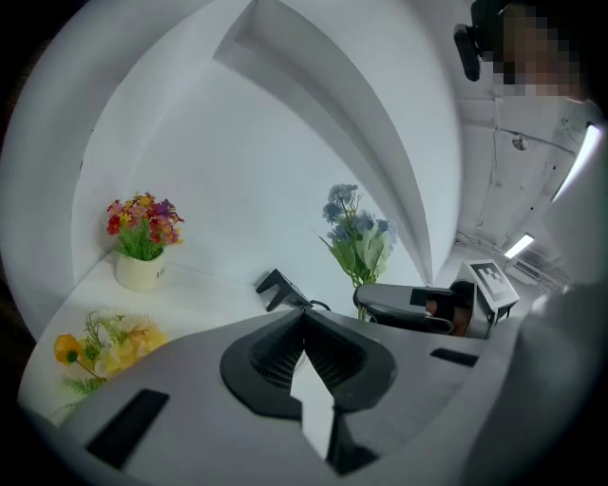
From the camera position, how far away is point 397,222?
878mm

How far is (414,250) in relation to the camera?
131.7 cm

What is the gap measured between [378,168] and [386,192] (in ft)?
0.500

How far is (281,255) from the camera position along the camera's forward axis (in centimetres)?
51.2

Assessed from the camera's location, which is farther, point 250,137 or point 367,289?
point 250,137

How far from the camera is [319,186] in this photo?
1.601ft

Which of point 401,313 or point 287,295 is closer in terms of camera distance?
point 401,313

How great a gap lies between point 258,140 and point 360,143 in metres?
0.413

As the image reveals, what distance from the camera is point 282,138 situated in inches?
14.43

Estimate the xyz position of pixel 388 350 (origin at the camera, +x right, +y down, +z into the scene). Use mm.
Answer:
(36, 47, 47)

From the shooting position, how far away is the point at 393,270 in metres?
1.162

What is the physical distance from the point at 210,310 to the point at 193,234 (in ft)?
0.687

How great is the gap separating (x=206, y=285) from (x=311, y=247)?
0.386m

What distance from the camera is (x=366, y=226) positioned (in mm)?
199

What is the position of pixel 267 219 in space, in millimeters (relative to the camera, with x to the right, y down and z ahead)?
(-111, -64, 438)

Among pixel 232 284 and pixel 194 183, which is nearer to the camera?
pixel 194 183

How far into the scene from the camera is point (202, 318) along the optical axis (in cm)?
25.7
